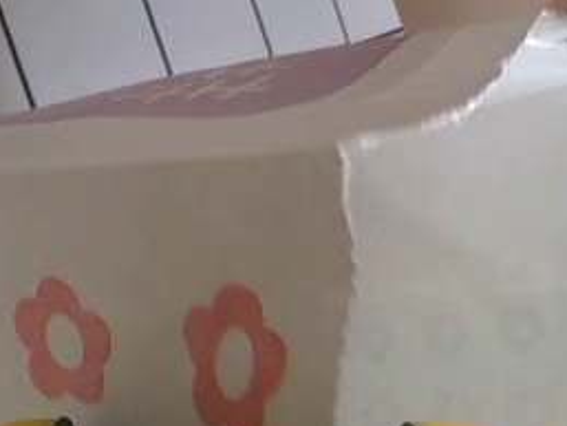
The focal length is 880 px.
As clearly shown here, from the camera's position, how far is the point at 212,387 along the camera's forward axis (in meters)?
0.09

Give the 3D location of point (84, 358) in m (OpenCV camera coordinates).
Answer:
(-0.023, 0.017, 0.101)

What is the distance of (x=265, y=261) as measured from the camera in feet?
0.28

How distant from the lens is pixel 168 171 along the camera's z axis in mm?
93

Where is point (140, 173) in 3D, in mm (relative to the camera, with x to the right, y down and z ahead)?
(-16, -4, 95)

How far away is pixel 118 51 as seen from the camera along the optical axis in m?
0.45

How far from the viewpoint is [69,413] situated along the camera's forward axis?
10.3 centimetres

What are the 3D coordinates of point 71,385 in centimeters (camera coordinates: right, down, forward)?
(-2.5, 2.0, 10.2)

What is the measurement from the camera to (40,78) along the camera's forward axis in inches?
15.77

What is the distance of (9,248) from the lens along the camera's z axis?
107 millimetres

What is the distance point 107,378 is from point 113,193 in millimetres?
21

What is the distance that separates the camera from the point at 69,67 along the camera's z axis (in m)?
0.42

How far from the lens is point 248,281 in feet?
0.29

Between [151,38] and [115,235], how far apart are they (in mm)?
386
